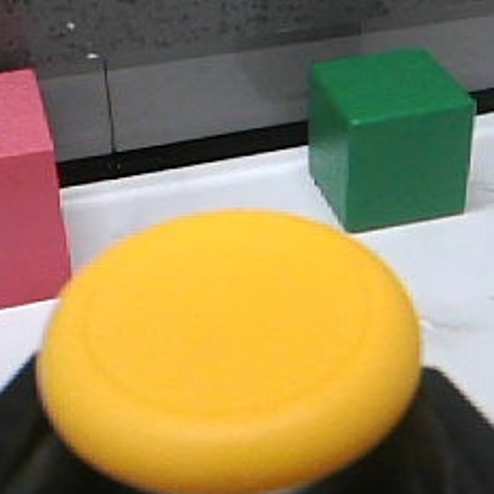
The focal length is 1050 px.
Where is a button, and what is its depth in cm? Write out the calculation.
Pixel: (229, 358)
Opposite edges: (44, 401), (413, 309)
Span in the image = √((413 − 44)² + (401 − 309)²) = 380 px
True span ≈ 3.8 cm
Depth = focal length × true span ÷ span in the image = 1050 × 3.8 ÷ 380 = 10.5 cm
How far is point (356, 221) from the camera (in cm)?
39.3
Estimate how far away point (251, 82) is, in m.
0.432
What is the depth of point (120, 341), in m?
0.101
